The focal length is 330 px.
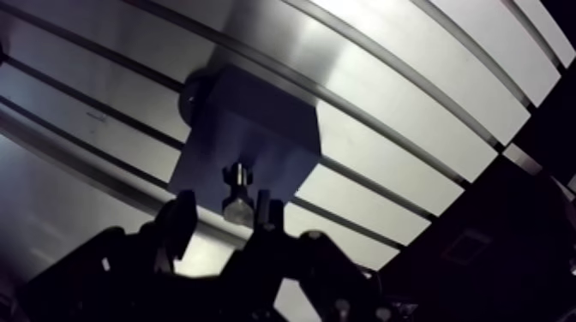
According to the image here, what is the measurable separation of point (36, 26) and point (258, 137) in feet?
0.747

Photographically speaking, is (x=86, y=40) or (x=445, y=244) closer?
(x=86, y=40)

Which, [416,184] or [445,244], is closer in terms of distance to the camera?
[416,184]

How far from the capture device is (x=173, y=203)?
0.158 metres

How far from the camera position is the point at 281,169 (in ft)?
0.647

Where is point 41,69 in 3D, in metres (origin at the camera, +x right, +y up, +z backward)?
(-0.220, 0.091, -0.227)

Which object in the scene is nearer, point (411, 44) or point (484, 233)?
point (411, 44)

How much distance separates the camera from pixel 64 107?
9.81 inches

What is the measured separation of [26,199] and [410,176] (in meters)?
0.425

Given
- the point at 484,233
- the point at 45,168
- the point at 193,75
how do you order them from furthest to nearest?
1. the point at 484,233
2. the point at 45,168
3. the point at 193,75

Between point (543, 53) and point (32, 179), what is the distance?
20.41 inches

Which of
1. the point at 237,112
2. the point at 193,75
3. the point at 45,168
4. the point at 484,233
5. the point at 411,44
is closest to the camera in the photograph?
the point at 237,112

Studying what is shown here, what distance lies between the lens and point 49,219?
320mm

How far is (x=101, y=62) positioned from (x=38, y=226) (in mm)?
253

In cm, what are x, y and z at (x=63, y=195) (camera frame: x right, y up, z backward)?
(-24.0, -2.8, -29.6)

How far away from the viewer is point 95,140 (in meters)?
0.269

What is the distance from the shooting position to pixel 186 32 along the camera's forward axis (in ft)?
0.703

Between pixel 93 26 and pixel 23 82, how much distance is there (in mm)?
107

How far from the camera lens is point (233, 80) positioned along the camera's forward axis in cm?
20.7

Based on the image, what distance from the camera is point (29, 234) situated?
340 millimetres

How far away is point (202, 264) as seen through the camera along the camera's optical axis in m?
0.343

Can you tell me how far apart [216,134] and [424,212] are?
0.233 m

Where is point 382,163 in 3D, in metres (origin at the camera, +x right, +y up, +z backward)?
(0.084, 0.006, -0.274)
